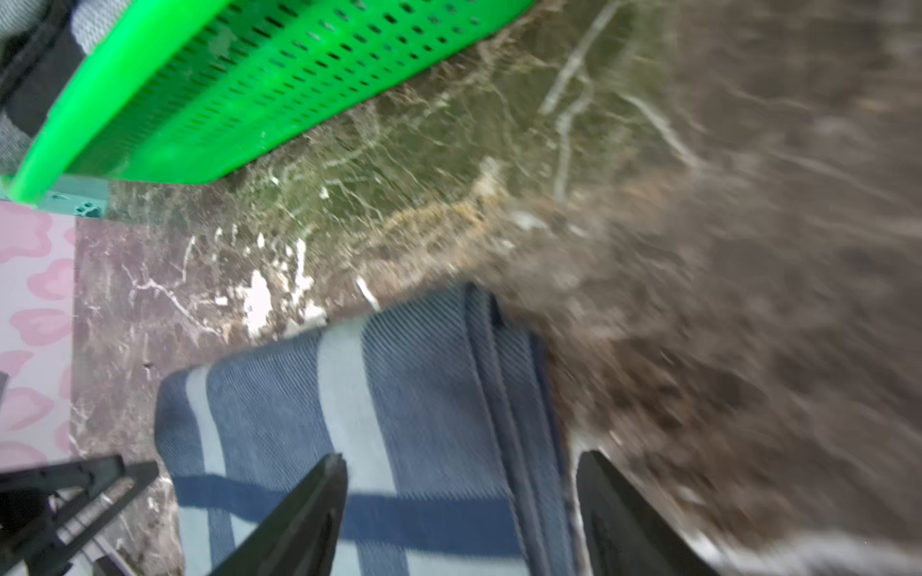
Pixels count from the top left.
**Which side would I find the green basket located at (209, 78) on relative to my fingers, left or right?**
left

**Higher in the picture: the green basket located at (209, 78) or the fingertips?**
the green basket located at (209, 78)

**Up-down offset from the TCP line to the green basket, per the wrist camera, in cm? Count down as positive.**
-10.1

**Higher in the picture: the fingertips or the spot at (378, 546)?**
the fingertips

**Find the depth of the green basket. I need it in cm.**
12.8

